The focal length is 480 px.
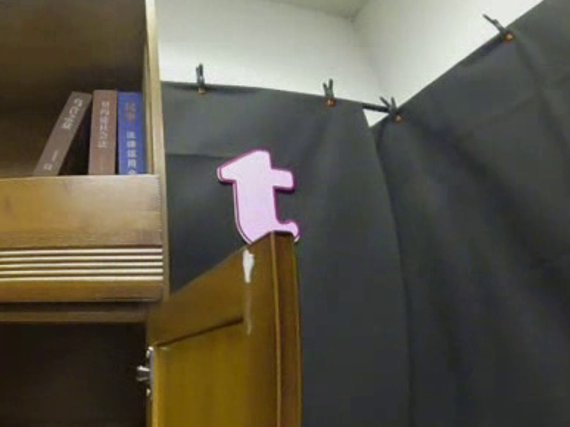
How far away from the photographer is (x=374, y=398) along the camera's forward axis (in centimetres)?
103.4

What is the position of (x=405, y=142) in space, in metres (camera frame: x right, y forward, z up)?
(0.385, 1.434, 0.261)

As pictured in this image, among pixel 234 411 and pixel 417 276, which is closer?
pixel 234 411

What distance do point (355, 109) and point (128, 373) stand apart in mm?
1172

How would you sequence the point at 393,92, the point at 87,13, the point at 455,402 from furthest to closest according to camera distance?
the point at 393,92, the point at 455,402, the point at 87,13

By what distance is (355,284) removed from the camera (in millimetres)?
1164

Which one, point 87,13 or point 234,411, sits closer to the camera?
point 234,411

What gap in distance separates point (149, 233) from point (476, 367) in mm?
852

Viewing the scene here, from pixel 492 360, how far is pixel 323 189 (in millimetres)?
647

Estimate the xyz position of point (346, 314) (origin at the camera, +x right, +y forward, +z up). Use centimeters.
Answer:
(15.6, 111.4, -26.3)

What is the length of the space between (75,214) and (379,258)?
0.907 metres

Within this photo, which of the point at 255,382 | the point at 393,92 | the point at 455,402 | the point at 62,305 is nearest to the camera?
the point at 255,382

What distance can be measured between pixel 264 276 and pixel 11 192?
1.266ft

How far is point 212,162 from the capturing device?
1190 mm

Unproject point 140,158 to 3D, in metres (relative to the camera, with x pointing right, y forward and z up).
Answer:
(-0.231, 0.755, 0.109)

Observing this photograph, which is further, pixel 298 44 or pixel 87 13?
pixel 298 44

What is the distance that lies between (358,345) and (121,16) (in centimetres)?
93.3

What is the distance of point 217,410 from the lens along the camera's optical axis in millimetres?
239

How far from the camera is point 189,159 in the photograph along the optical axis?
3.846 feet

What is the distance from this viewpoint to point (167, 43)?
87.63 inches

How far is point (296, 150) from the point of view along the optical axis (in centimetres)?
133.5

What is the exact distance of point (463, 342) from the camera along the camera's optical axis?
1.036m

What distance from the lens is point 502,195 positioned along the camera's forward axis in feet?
3.487
